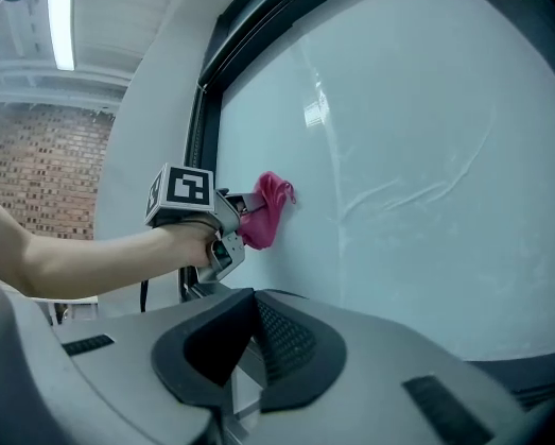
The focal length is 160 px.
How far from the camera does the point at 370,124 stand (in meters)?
0.19

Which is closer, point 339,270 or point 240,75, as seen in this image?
point 339,270

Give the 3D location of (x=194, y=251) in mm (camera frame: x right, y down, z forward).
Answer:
(-101, 37, 181)

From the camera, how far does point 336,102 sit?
22.5 centimetres

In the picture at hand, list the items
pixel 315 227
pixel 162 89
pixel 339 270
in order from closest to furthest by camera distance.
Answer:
pixel 339 270
pixel 315 227
pixel 162 89

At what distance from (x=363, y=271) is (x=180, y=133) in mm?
681

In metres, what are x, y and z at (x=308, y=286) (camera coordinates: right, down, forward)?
(0.052, 0.105, 0.258)

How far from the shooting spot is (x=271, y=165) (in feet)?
1.08

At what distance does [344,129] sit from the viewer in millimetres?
221

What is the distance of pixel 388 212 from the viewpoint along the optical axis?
186mm

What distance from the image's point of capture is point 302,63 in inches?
10.40

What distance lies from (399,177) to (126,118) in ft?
2.43

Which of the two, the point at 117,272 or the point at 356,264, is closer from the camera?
the point at 117,272

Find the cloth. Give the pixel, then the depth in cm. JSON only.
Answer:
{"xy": [266, 210], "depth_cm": 29.5}

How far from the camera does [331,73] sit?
0.737 feet

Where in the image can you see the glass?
(418,155)

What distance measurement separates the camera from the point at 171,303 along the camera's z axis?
44.8 centimetres

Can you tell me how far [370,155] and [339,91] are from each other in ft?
0.44

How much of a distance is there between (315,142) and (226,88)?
536 mm
